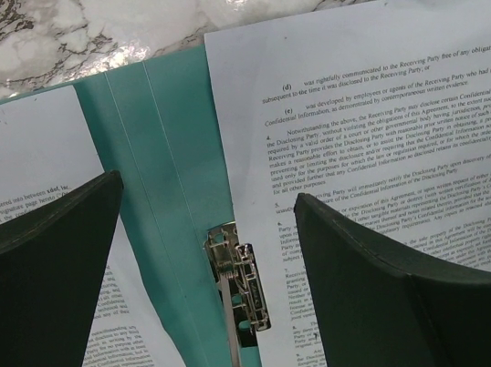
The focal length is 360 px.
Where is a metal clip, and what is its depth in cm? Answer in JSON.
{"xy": [232, 259], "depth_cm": 22.5}
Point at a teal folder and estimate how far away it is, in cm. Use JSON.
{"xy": [149, 111], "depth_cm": 19.4}
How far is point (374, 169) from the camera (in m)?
0.219
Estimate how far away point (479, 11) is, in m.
0.199
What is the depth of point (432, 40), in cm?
20.0
